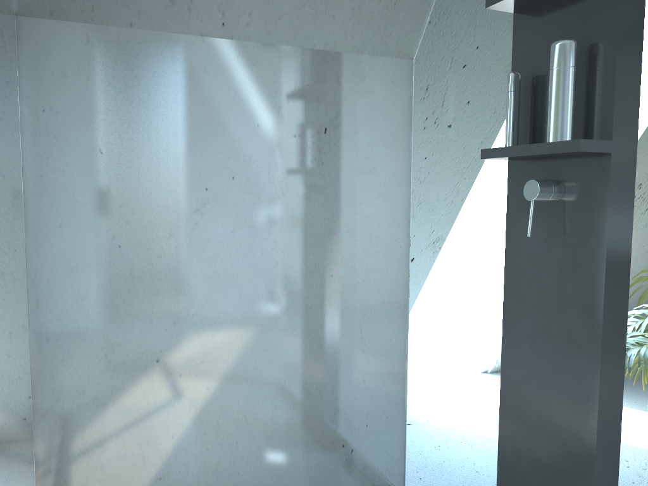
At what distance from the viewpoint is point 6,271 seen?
969mm

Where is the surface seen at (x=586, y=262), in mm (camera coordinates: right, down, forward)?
(462, 34, 986)

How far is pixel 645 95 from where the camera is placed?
94cm

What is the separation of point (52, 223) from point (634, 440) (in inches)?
49.6

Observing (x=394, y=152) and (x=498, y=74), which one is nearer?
(x=498, y=74)

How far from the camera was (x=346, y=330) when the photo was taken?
62.8 inches

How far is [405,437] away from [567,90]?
1.14 m

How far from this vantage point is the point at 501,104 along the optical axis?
4.15 feet

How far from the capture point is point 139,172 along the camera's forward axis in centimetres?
134

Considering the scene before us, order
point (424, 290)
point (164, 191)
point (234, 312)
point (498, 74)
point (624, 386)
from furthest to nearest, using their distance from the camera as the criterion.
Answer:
point (424, 290), point (234, 312), point (164, 191), point (498, 74), point (624, 386)

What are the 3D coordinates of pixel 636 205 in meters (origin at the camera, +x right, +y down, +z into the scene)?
(0.54, -0.06, 0.96)

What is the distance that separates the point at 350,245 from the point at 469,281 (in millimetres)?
353

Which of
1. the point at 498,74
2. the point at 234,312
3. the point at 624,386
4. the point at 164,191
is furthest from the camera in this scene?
the point at 234,312

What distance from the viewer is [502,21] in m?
1.25

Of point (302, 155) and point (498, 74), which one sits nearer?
point (498, 74)

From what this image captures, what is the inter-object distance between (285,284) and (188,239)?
29 centimetres

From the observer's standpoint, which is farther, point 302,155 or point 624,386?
point 302,155

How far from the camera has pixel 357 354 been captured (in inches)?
63.6

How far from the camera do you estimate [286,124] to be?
1.48 meters

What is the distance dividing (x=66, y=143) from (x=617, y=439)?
4.20 feet

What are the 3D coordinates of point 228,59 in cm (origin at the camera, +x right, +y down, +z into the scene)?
(-24, -46, 140)

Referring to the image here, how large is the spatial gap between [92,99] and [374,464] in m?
1.26

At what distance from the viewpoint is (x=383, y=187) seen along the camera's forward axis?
1601 mm
